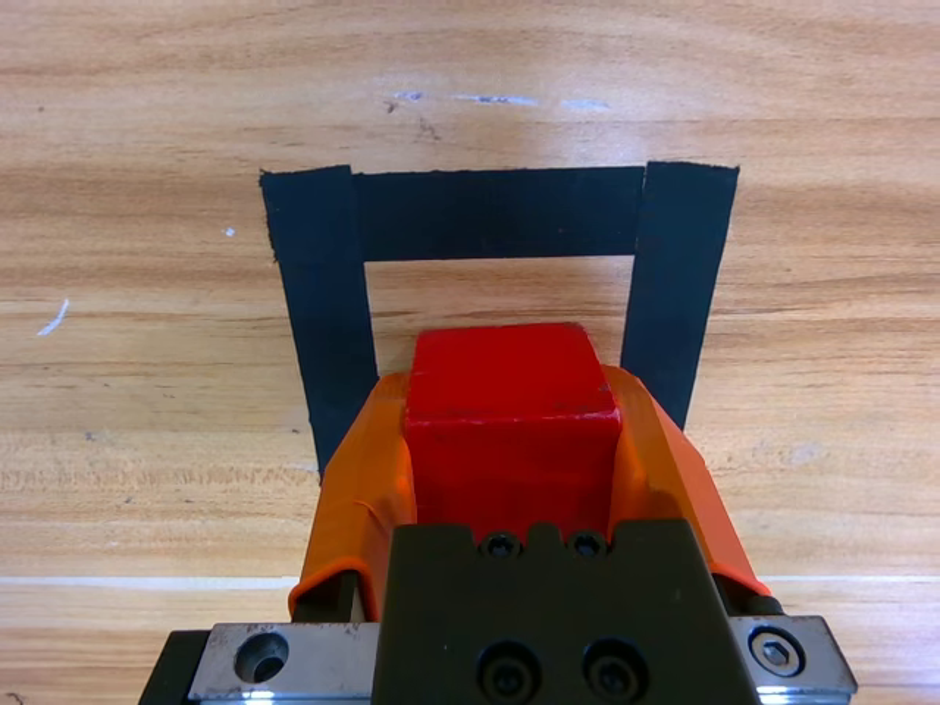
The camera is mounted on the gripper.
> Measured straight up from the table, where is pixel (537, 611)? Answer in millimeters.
83 millimeters
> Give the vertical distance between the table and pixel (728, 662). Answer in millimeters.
90 millimeters
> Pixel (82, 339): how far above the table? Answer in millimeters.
0 millimeters
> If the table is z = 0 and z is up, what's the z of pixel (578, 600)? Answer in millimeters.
82 millimeters
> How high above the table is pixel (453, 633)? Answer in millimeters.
86 millimeters
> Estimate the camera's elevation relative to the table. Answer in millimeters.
127 millimeters
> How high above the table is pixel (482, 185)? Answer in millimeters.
0 millimeters
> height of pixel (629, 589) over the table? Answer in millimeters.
80 millimeters
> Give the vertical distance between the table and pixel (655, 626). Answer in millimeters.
85 millimeters
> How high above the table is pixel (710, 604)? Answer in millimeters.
83 millimeters
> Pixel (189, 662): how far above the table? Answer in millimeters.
83 millimeters
